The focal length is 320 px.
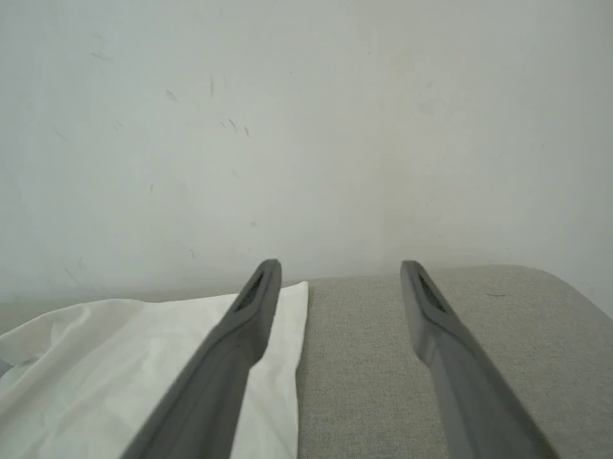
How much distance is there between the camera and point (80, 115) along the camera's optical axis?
0.503 metres

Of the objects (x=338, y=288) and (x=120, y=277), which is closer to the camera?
(x=338, y=288)

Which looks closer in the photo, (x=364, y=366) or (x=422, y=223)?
(x=364, y=366)

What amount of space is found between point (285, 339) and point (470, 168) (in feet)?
1.222

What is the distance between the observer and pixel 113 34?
0.447 metres

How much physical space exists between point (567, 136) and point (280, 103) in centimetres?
43.0

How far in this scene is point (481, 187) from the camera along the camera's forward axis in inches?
18.71

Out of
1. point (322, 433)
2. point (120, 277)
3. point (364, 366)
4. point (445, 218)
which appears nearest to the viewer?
point (322, 433)

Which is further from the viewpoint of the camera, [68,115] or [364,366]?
[68,115]

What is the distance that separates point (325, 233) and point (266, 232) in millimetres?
102

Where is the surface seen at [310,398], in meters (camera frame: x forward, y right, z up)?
(0.258, 0.003, -0.139)

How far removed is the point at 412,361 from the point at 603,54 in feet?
1.588

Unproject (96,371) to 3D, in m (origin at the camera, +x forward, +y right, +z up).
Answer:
(0.321, -0.202, -0.138)

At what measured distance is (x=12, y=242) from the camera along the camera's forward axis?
63.0 centimetres

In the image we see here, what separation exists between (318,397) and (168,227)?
0.427 m

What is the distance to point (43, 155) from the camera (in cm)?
54.1

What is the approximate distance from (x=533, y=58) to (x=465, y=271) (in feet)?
1.011

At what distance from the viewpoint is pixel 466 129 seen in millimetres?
441

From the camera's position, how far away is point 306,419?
24.2 cm

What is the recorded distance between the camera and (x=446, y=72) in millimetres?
413

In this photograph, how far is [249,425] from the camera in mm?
243

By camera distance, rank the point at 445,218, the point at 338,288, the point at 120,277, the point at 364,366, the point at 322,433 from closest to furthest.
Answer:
the point at 322,433 → the point at 364,366 → the point at 338,288 → the point at 445,218 → the point at 120,277

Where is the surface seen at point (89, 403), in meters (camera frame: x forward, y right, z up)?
(0.284, -0.187, -0.150)
